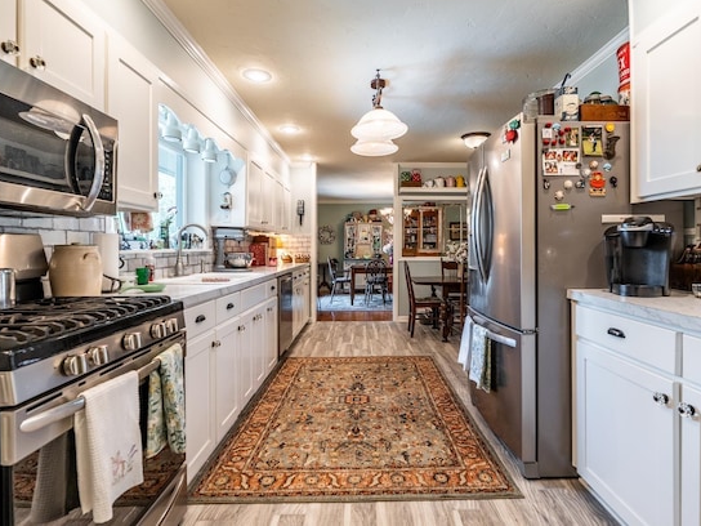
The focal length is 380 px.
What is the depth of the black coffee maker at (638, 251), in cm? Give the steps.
Endpoints: (638, 216), (638, 295)
Real span: about 33.7 cm
Apparent span = 295 - 216 = 79 px
Distance from the camera = focal length * real span / apparent span = 380 * 33.7 / 79 = 162.1 cm
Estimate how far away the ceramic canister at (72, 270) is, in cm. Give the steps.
Endpoints: (48, 271), (103, 271)
Real span: about 20.7 cm
Apparent span = 103 - 48 = 55 px
Distance from the camera = focal length * real span / apparent span = 380 * 20.7 / 55 = 143.0 cm
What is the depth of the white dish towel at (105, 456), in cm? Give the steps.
Endpoints: (102, 382), (110, 520)
Real span: about 34.9 cm
Apparent span = sqrt((110 - 102)^2 + (520 - 382)^2) = 138 px
Distance from the camera = focal length * real span / apparent span = 380 * 34.9 / 138 = 96.1 cm
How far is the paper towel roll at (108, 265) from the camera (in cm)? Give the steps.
Endpoints: (104, 232), (109, 290)
Real span: about 25.5 cm
Apparent span = sqrt((109 - 104)^2 + (290 - 232)^2) = 58 px
Distance from the camera = focal length * real span / apparent span = 380 * 25.5 / 58 = 167.1 cm
